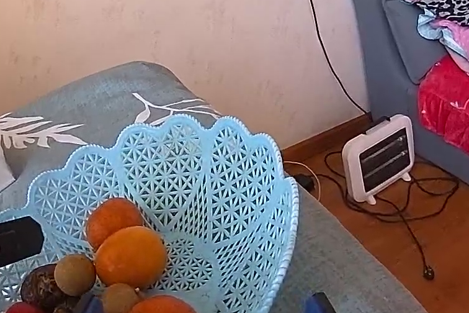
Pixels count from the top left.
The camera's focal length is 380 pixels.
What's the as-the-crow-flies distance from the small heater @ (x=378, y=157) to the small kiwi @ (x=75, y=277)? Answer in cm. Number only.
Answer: 120
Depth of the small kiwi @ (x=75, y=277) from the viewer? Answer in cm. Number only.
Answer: 21
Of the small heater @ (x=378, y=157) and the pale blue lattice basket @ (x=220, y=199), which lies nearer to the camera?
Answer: pale blue lattice basket
